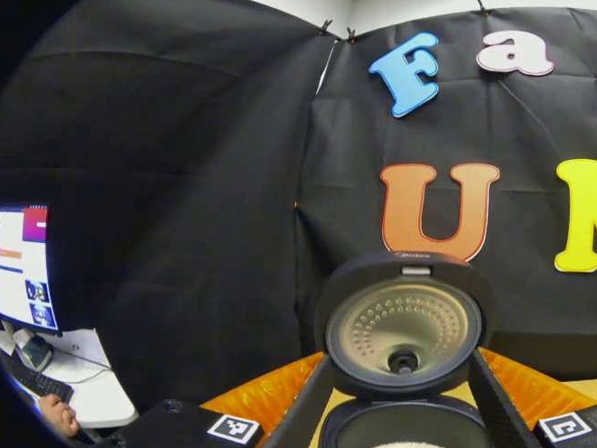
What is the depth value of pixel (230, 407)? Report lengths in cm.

Approximately 9.0cm

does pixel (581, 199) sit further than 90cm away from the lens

Nope

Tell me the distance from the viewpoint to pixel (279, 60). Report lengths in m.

Approximately 0.857m

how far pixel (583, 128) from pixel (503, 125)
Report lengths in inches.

Approximately 8.1in

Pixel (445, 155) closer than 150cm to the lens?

Yep

